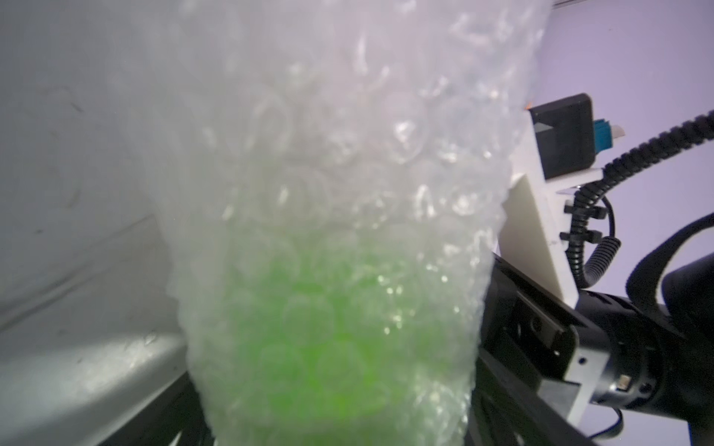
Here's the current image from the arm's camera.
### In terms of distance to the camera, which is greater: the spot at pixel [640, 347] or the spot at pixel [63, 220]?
The spot at pixel [640, 347]

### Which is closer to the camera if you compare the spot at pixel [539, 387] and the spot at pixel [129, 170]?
The spot at pixel [129, 170]

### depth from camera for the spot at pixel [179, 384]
2.9 inches

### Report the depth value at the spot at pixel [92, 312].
2.8 inches

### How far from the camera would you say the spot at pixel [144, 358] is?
3.2 inches

